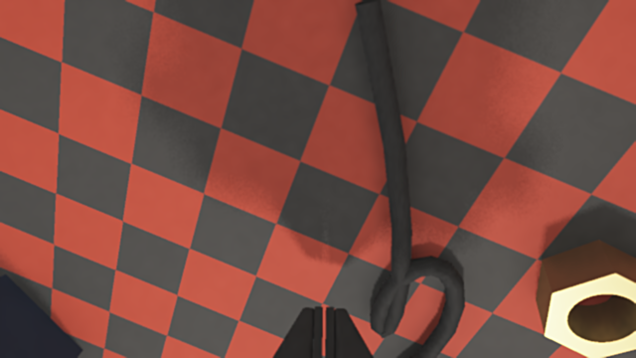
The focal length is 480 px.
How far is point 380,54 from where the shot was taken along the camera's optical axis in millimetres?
106

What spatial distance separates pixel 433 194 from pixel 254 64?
58 millimetres

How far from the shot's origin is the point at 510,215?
0.412ft

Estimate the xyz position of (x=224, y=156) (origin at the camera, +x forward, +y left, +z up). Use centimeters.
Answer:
(13.5, 2.7, 0.6)

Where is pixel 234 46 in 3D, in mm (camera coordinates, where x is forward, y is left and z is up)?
(118, 21, 33)

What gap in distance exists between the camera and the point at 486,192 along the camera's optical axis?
0.124m

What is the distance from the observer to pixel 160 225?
0.153m

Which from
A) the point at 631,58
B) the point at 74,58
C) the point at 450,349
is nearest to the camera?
the point at 631,58

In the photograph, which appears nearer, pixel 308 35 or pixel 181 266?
pixel 308 35

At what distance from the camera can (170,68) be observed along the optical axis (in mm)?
124

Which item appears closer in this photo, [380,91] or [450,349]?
[380,91]

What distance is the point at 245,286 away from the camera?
159 millimetres

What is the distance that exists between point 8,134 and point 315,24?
0.340 ft

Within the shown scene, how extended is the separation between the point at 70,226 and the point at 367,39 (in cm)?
12.0

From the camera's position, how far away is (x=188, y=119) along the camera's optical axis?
0.131 metres

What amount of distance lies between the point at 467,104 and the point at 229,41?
2.36 inches

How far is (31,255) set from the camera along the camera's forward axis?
0.173 metres

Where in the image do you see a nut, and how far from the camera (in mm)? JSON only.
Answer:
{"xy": [580, 281], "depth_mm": 116}
